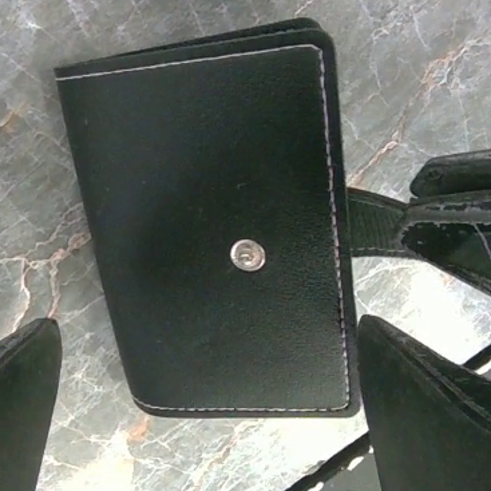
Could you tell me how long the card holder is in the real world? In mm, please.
102 millimetres.
